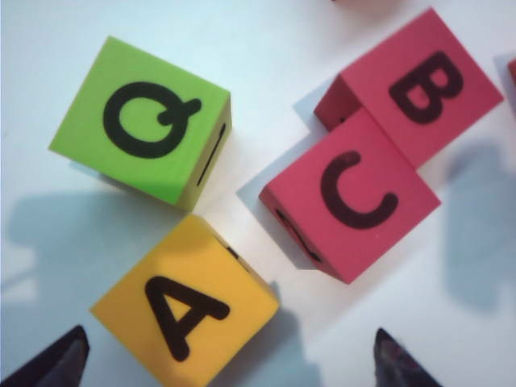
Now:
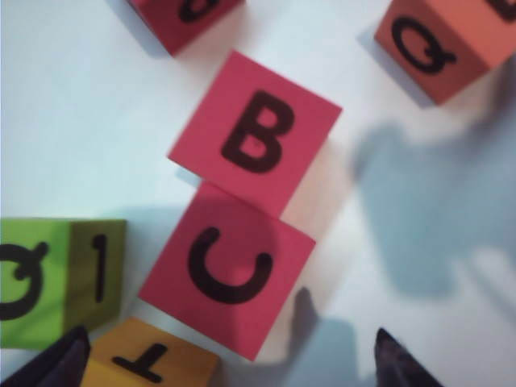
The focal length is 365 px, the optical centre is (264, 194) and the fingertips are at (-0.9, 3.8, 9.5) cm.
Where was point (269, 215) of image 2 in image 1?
[410, 163]
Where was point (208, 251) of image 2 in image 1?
[344, 171]
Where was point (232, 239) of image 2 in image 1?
[370, 170]
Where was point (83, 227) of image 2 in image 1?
[227, 107]
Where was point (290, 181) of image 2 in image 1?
[439, 141]
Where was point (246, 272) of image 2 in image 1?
[370, 204]
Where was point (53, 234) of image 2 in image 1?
[210, 97]
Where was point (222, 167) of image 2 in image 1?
[385, 103]
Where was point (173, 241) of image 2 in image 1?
[315, 151]
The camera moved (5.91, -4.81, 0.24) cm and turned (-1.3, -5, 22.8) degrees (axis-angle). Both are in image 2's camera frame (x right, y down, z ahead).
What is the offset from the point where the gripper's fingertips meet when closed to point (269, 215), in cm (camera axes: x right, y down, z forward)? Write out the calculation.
In image 1: (410, 163)
Lens distortion: small
With the camera's turn undone = (410, 163) rotated by (1.3, 5, -22.8) degrees = (422, 91)
Shift in x = 422 - 269 = 153 px
Pixels from centre = 422 - 264 = 158 px
Depth = (focal length * move right - pixels from centre * move ahead) / shift = (365 * 5.91 - 158 * 0.24) / 153 = (2157.15 - 37.92) / 153 = 2119.23 / 153 = 13.9 cm
Right of the camera = (x - centre x) * depth / focal length = (269 - 264) * 13.9 / 365 = 0.2 cm
Down from the camera = (y - centre y) * depth / focal length = (215 - 194) * 13.9 / 365 = 0.8 cm
From the fingertips = (right, down, depth) - fingertips = (0.2, 0.8, 13.9) - (-0.9, 3.8, 9.5) = (1.1, -3.0, 4.4) cm
If I closed now, would that point be between the fingertips? no
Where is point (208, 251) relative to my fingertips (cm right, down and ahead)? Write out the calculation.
In image 1: (344, 171)
Lens distortion: small
With the camera's turn undone = (344, 171) rotated by (1.3, 5, -22.8) degrees = (360, 126)
Shift in x = 360 - 208 = 152 px
Pixels from centre = 360 - 264 = 96 px
Depth = (focal length * move right - pixels from centre * move ahead) / shift = (365 * 5.91 - 96 * 0.24) / 152 = (2157.15 - 23.04) / 152 = 2134.11 / 152 = 14.0 cm
Right of the camera = (x - centre x) * depth / focal length = (208 - 264) * 14.0 / 365 = -2.1 cm
Down from the camera = (y - centre y) * depth / focal length = (251 - 194) * 14.0 / 365 = 2.2 cm
From the fingertips = (right, down, depth) - fingertips = (-2.1, 2.2, 14.0) - (-0.9, 3.8, 9.5) = (-1.2, -1.6, 4.5) cm
If I closed now, would that point be between the fingertips? no
